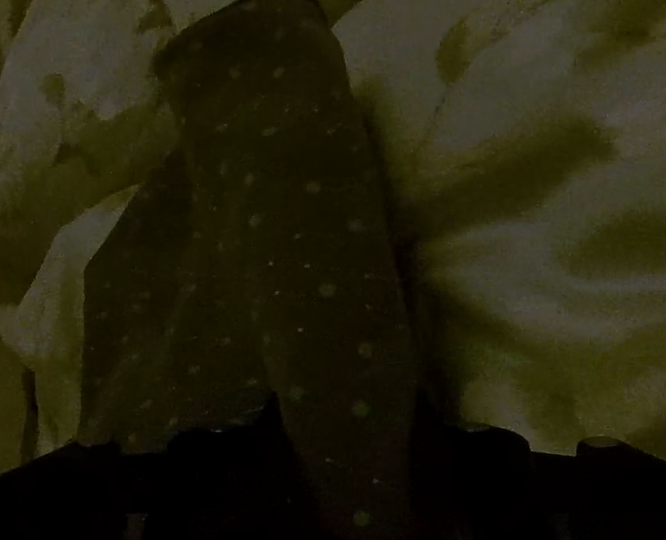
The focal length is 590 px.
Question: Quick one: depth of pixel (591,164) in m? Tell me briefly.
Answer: 0.162 metres, roughly.

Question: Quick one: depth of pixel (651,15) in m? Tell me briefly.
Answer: 0.146 metres, roughly.

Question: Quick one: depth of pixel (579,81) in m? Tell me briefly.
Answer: 0.162 metres, roughly.

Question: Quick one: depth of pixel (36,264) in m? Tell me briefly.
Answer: 0.392 metres, roughly.

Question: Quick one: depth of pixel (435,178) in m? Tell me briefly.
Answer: 0.188 metres, roughly.

